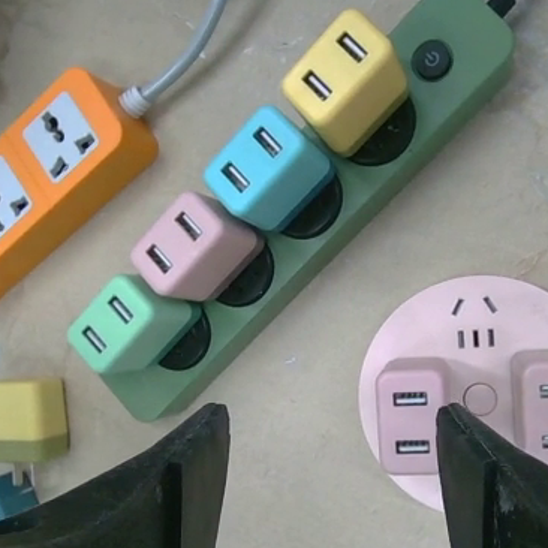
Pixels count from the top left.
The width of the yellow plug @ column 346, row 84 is 3.9 cm.
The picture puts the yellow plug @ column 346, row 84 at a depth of 21.1 cm.
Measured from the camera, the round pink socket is 25.4 cm away.
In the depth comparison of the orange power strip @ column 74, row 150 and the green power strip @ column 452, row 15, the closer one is the green power strip.
